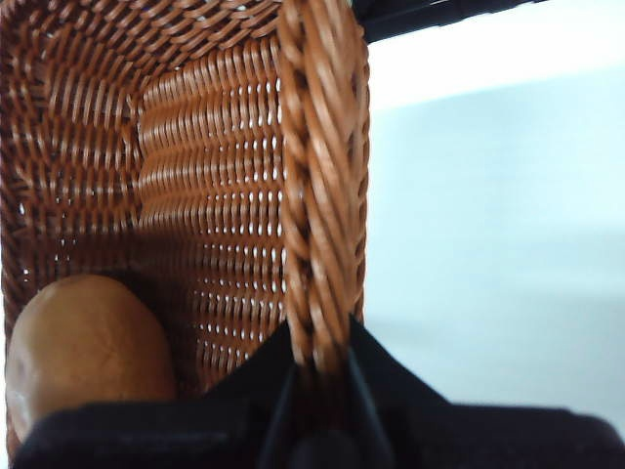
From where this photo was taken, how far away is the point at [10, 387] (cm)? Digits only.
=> 16.0
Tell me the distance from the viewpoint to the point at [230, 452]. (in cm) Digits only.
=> 6.6
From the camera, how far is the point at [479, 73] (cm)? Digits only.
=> 37.0
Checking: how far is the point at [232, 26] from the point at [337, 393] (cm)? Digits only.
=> 16.1
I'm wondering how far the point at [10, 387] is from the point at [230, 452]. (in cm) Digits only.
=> 13.9
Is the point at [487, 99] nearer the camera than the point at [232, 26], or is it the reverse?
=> point at [232, 26]
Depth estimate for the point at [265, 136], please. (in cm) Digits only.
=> 19.3
